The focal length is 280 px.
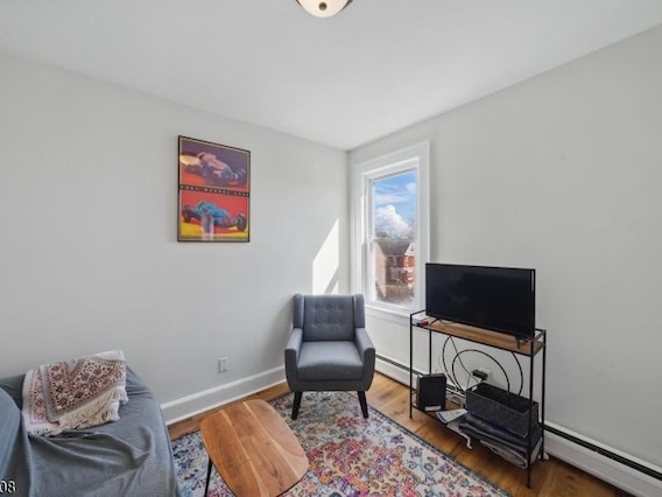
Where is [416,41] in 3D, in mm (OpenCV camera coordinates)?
(478, -1162, 1579)

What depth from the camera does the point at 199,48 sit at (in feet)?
5.29

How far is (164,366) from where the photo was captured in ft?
7.03

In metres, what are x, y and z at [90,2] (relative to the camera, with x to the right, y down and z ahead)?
(-1.14, -1.16, 1.30)

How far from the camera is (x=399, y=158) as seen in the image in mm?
2809

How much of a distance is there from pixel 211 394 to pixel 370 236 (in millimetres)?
2226

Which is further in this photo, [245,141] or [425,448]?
[245,141]

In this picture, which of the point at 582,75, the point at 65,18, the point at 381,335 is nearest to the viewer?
the point at 65,18

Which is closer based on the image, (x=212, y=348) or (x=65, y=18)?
(x=65, y=18)

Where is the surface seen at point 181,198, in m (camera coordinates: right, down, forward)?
(-1.19, -0.39, 2.19)

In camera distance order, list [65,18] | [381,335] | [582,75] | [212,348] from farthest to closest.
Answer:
[381,335] > [212,348] > [582,75] > [65,18]

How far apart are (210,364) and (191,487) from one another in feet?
2.95

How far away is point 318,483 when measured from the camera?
162 centimetres

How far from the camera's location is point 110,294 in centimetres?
192

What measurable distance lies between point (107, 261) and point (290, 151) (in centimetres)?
185

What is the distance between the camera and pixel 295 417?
2182 millimetres

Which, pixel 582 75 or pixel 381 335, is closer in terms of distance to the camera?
pixel 582 75

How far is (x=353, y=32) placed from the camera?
4.94ft

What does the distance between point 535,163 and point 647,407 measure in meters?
1.53

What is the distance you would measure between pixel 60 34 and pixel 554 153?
119 inches

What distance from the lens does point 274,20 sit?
4.67 feet

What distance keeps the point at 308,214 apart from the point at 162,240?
141 centimetres

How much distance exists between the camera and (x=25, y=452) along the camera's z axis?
1173 millimetres
